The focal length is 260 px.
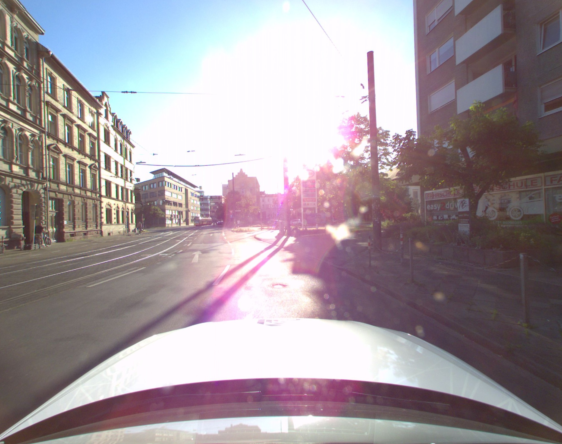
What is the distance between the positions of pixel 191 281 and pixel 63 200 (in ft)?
80.4

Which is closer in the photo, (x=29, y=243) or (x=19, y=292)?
(x=19, y=292)

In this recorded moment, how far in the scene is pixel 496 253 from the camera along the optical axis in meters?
6.97

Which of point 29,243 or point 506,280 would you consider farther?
point 29,243

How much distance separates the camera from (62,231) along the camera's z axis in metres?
23.4

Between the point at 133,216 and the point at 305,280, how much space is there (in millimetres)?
47059

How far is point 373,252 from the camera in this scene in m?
11.1

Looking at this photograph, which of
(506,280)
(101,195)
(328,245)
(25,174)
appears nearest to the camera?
(506,280)

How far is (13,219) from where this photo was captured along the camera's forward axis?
17.4 meters

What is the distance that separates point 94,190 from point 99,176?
7.18 feet

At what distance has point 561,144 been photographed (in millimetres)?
9927

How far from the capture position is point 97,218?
3056 centimetres

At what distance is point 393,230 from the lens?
12.1m

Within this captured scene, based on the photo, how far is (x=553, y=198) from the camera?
11593 mm

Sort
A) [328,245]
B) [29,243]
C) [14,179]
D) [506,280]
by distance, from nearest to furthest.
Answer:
[506,280], [328,245], [14,179], [29,243]

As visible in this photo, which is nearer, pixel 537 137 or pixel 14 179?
pixel 537 137

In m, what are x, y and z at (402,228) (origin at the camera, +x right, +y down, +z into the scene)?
(5.42, 0.28, 11.93)

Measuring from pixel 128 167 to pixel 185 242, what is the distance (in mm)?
30827

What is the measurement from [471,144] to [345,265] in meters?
6.02

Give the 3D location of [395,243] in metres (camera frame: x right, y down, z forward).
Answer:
(4.85, 0.91, 11.30)

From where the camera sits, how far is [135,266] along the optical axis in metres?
9.67

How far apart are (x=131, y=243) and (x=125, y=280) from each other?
1806 centimetres

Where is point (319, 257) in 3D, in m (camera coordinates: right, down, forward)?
(1.60, 1.48, 11.12)
